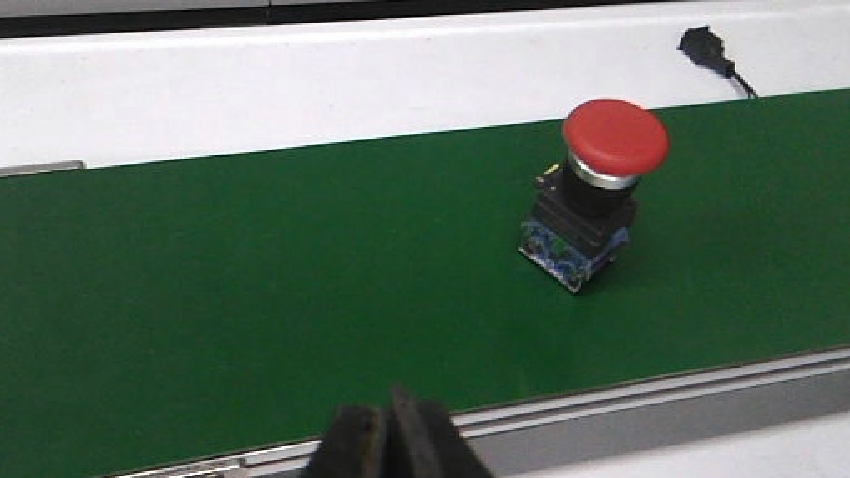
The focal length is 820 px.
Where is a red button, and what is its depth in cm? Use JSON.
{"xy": [610, 132], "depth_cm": 29.1}
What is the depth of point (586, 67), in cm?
54.7
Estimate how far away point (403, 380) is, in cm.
31.7
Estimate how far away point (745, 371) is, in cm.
33.8
